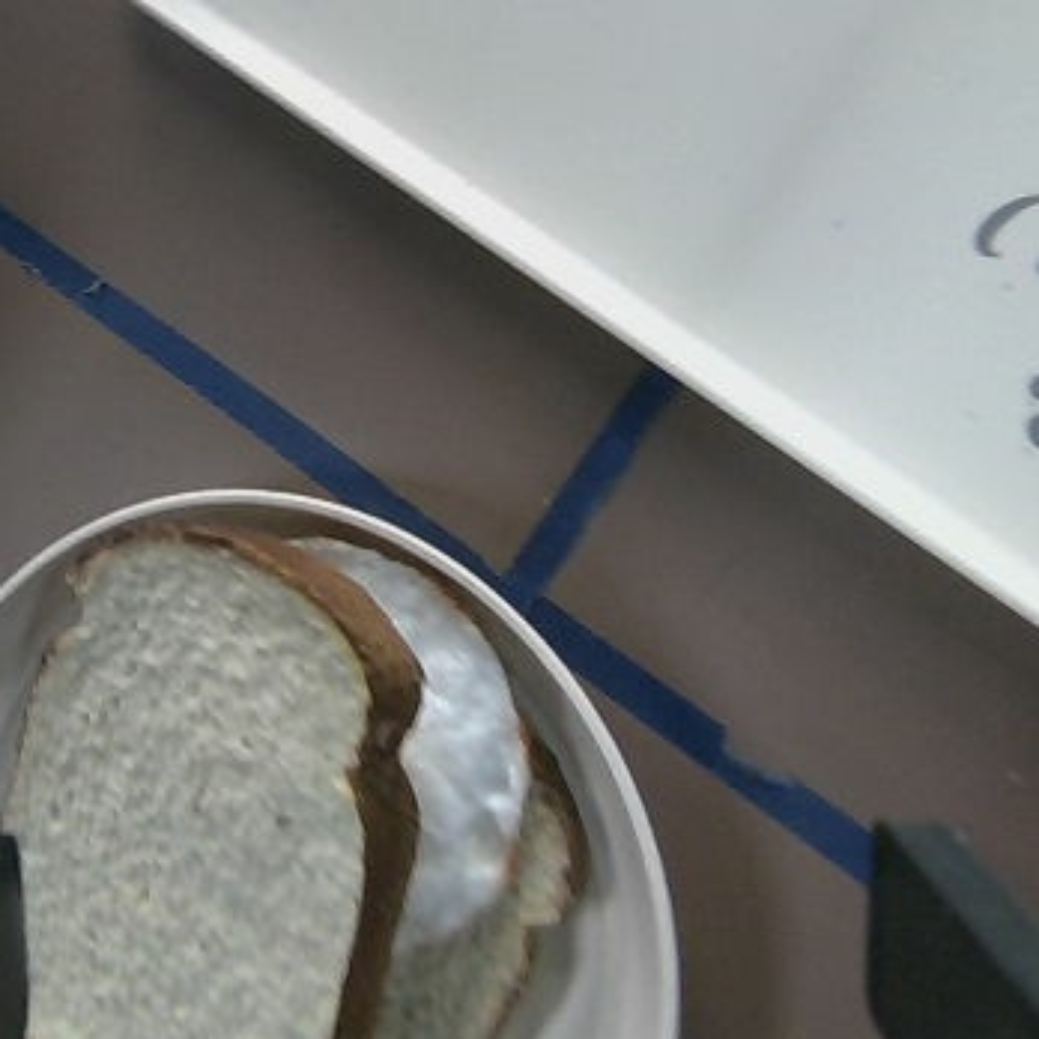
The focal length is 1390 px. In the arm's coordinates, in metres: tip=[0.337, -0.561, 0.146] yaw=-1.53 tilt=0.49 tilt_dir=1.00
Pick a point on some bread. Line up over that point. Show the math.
Bread: pixel (213, 798)
Where the gripper would land: (684, 727)
Gap right in the image: about -0.092 m
Gap up in the image: about -0.012 m
Image right, in the arm's axes = (cos(yaw), sin(yaw)) = (cos(-1.53), sin(-1.53)) = (0.041, -0.999)
Image up, in the arm's axes = (-sin(yaw), cos(yaw)) = (0.999, 0.041)
Move = gap right * image right + gap up * image up = -0.092 * (0.041, -0.999) + (-0.012) * (0.999, 0.041) = (-0.016, 0.091) m
Target = tip + move = (0.337, -0.561) + (-0.016, 0.091) = (0.321, -0.470) m
Length of the move = sqrt((-0.016)^2 + 0.091^2) = 0.092 m
Lined up already (within 0.02 m)? 0.092 >= 0.02, so no
